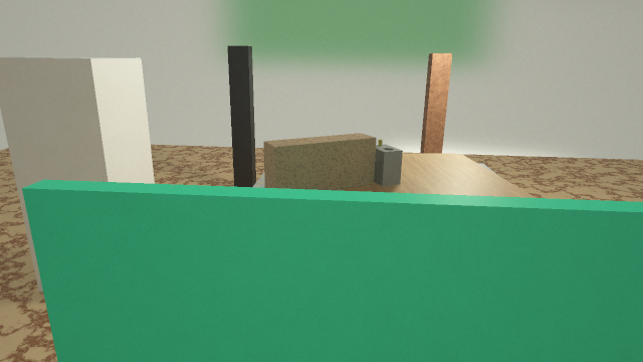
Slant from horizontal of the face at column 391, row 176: 90 deg
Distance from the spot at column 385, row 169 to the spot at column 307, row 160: 0.179 metres
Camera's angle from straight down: 73 deg
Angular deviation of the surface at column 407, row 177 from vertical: 90 deg
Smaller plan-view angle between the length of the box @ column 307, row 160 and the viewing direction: 61 deg
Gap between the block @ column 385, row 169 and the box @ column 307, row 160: 0.009 metres
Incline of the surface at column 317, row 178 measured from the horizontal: 90 deg
